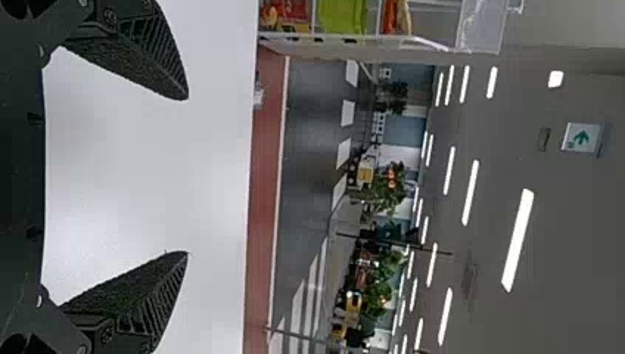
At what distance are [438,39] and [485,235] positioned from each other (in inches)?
167.27

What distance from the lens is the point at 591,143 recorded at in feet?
8.38

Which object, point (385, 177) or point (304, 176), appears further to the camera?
point (385, 177)

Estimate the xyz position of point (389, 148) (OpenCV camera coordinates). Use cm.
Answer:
(326.5, -115.8, 1352.5)

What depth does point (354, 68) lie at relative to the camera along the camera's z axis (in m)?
7.68

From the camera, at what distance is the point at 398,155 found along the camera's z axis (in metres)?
13.49

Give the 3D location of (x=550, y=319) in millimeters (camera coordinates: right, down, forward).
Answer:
(2256, 1364, 2996)

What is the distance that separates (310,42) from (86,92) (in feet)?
6.91

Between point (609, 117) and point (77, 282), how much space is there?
3476 millimetres

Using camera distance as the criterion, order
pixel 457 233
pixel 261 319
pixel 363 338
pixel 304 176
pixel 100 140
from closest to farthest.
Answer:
pixel 100 140 → pixel 261 319 → pixel 304 176 → pixel 457 233 → pixel 363 338

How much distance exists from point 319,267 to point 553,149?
170.06 inches

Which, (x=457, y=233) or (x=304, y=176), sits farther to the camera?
(x=457, y=233)

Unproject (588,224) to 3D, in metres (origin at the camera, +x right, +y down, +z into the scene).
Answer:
(2.282, 0.408, 2.610)

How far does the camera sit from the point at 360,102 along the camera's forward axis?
9577 mm

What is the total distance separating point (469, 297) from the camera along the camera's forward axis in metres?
5.50

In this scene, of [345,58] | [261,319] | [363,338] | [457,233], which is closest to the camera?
[345,58]

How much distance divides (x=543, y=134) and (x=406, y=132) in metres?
9.95

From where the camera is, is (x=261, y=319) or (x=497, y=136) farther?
(x=497, y=136)

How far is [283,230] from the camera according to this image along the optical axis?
3771mm

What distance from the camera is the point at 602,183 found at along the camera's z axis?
98.98 inches

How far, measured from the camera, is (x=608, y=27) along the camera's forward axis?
1650 mm

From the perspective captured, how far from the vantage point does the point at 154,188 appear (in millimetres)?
335

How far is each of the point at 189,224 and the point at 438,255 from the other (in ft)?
29.57
